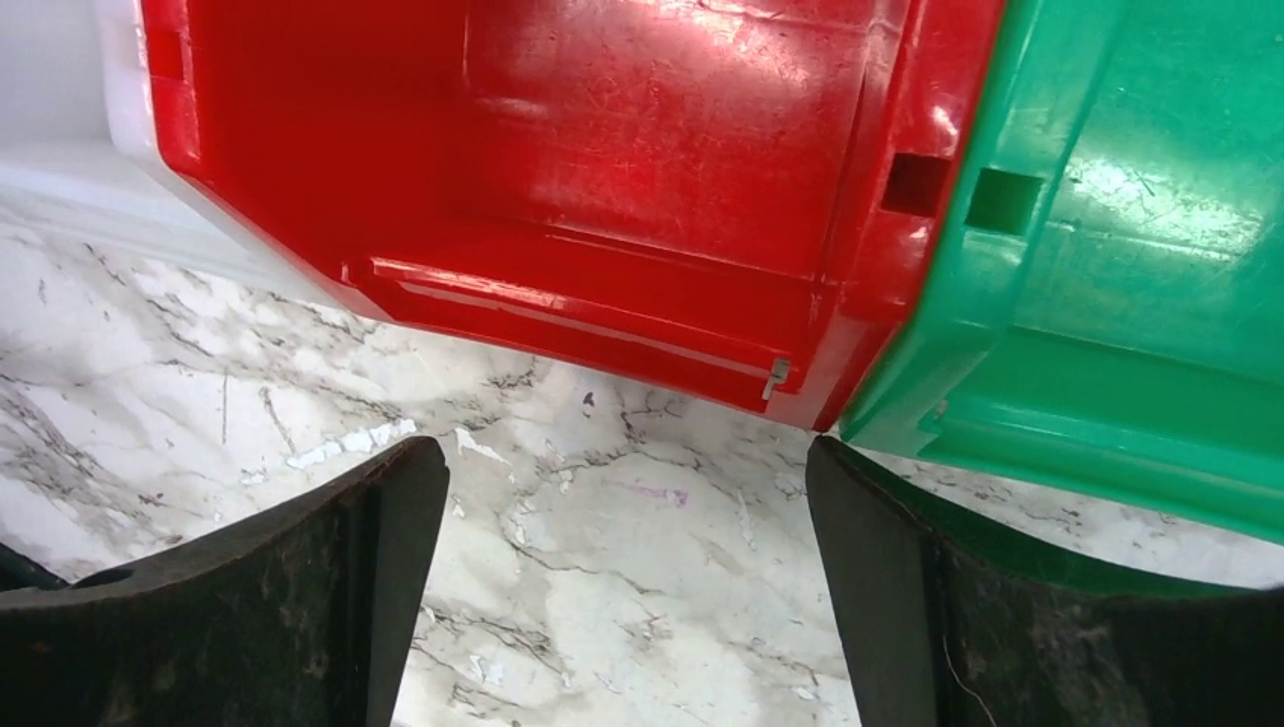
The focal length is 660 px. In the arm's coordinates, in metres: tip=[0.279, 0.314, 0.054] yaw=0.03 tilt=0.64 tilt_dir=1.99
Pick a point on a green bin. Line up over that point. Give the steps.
Green bin: at (1081, 371)
Where the gripper would land: (665, 396)
Offset right in the image ≈ 0.094 m
Offset up in the image ≈ 0.020 m
Image right, in the arm's axes = (cos(yaw), sin(yaw)) = (cos(0.03), sin(0.03)) = (1.000, 0.030)
Image up, in the arm's axes = (-sin(yaw), cos(yaw)) = (-0.030, 1.000)
Move = offset right × image right + offset up × image up = 0.094 × (1.000, 0.030) + 0.020 × (-0.030, 1.000) = (0.093, 0.023) m
Goal = tip + move = (0.279, 0.314) + (0.093, 0.023) = (0.372, 0.337) m
Distance to move = √(0.093² + 0.023²) = 0.096 m
Lined up before moving (within 0.02 m)? 0.096 ≥ 0.02, so no
